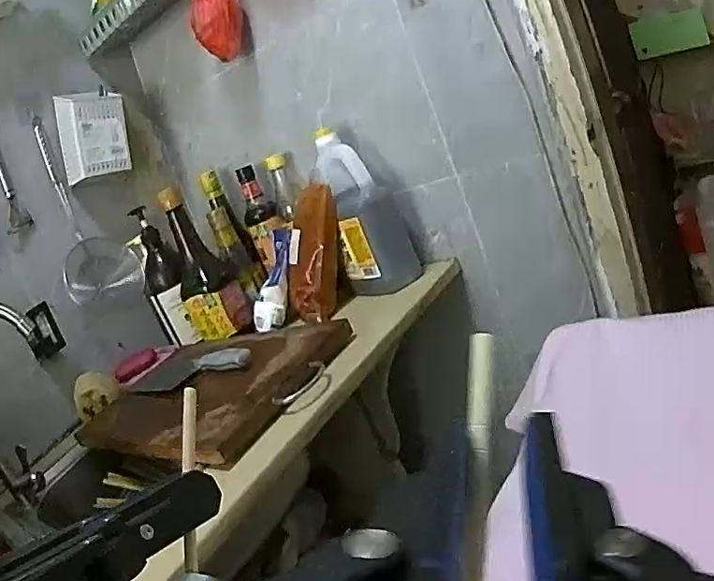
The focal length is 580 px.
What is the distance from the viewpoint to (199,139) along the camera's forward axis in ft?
3.361

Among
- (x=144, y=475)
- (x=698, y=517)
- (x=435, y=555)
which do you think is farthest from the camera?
(x=144, y=475)

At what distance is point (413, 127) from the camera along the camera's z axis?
79.9 centimetres

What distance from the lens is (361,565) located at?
0.248ft

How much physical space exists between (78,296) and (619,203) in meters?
0.876

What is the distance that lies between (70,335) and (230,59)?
519 millimetres

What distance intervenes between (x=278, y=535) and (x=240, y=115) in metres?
0.689

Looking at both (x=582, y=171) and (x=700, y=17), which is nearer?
(x=582, y=171)

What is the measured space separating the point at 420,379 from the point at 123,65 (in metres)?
0.837

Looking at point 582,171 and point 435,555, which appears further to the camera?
point 582,171

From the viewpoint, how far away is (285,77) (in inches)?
34.34

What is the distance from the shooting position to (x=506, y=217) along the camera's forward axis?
785 millimetres

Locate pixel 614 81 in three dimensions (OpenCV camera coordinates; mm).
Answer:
(637, -539, 1294)

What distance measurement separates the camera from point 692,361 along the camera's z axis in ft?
1.239

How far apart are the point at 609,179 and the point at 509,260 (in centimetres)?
18.8

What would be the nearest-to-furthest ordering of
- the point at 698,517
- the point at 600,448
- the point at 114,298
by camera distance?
the point at 698,517 → the point at 600,448 → the point at 114,298

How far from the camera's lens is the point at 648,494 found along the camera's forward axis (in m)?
0.293

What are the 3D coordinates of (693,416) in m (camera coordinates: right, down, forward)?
(0.221, 0.086, 0.330)

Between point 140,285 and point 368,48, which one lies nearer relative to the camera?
point 368,48

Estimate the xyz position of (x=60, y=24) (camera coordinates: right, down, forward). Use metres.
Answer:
(-0.594, -0.486, 0.911)

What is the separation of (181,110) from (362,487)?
0.764 metres

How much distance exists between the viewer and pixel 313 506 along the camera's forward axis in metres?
0.946

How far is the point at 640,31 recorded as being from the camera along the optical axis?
1.480m
